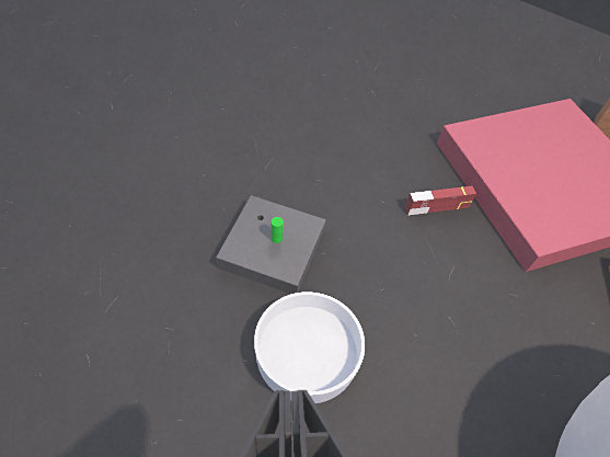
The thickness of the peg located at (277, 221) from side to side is 0.01m.
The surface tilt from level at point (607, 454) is 90°.
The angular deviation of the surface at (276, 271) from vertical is 89°.
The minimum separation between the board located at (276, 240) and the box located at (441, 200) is 0.09m.
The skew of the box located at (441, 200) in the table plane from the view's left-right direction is 12°.
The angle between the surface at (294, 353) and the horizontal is 0°.
